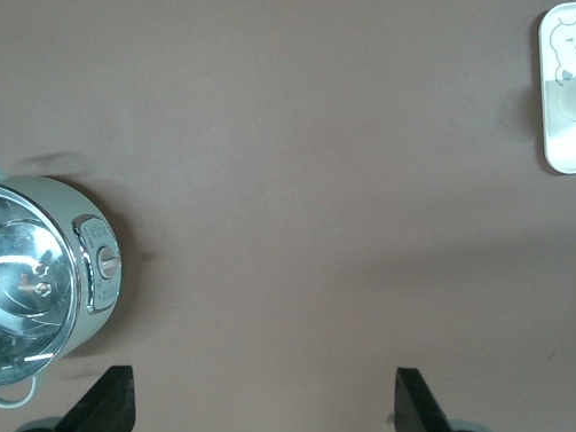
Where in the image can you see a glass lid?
(15, 276)

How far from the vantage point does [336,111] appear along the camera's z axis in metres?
0.607

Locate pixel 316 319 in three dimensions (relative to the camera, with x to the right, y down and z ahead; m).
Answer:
(0.041, 0.147, 0.631)

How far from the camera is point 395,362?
24.89 inches

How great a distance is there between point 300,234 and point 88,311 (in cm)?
28.6

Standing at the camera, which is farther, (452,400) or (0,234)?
(452,400)

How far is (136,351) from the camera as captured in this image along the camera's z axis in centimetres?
64.4

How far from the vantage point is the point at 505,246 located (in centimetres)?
61.4

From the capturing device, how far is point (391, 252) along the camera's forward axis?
0.620 m

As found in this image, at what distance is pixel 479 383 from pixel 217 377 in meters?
0.380

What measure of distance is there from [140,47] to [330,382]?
1.772 ft

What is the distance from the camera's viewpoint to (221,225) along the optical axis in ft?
2.050

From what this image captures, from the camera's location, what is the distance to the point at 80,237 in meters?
0.519

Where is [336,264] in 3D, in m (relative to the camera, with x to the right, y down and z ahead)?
(0.068, 0.068, 0.624)

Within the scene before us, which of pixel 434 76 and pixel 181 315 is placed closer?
pixel 434 76

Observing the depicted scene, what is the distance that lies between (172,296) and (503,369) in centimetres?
48.7

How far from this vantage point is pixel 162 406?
650 millimetres
